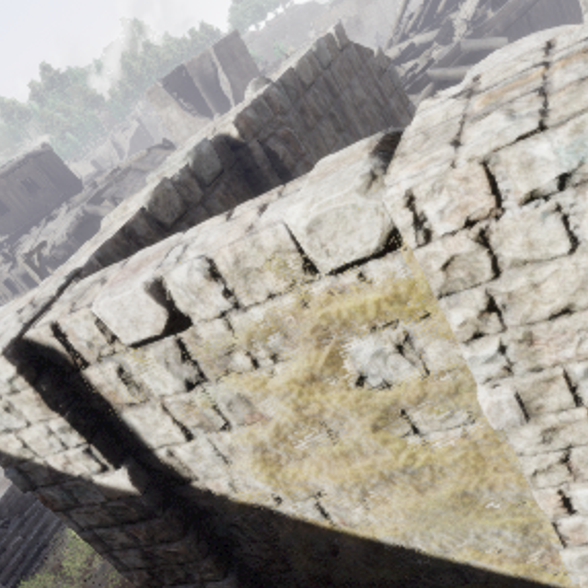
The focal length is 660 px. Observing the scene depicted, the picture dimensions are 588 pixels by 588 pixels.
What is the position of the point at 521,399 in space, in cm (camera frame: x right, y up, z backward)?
(142, -66, -394)

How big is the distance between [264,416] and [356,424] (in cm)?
78

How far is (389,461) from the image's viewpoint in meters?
4.99

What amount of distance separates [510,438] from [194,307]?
2.38 meters

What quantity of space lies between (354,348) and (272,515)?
2.25m

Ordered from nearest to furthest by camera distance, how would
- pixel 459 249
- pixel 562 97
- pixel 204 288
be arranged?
1. pixel 562 97
2. pixel 459 249
3. pixel 204 288

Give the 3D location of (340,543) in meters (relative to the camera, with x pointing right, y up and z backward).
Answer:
(0.43, -2.33, -5.79)

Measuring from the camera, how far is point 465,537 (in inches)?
205

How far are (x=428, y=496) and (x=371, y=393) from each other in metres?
1.13

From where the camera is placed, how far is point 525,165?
10.7 ft

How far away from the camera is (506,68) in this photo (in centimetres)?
412

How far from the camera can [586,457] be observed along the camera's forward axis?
4.02m

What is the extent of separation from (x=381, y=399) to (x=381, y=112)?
36.9 feet

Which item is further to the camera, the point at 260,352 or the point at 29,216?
the point at 29,216

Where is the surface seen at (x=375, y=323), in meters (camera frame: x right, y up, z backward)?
(0.54, -0.22, -4.35)

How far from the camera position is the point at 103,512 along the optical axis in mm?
6258

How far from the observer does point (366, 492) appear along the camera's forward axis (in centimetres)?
528

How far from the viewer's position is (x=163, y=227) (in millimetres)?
7848

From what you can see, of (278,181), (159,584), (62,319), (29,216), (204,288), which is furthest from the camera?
(29,216)

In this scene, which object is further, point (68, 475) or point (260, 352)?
point (68, 475)

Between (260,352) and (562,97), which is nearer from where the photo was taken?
(562,97)

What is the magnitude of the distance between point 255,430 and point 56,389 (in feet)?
5.64

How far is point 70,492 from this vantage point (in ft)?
20.4
